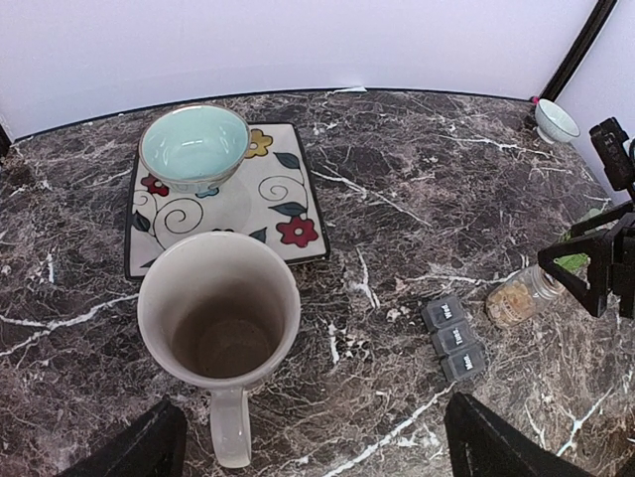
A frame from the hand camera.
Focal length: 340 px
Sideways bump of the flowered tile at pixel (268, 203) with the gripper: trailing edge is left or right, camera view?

Right

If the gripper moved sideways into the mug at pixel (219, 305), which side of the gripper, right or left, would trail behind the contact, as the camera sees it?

Right

